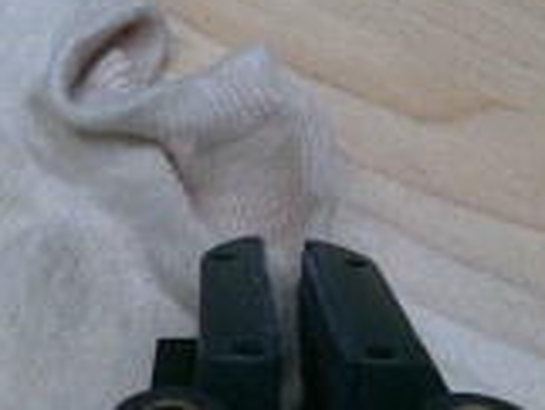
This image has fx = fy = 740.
> Between the surface at <55, 235> and the surface at <116, 377>, what's the distance, in centimeters?
approx. 2.4 cm
> What's the depth to the surface at <509, 28>, in centimeters?
approx. 15.4 cm
> For this image, determine the depth of the surface at <475, 374>. [centimeters]
approx. 11.2 cm
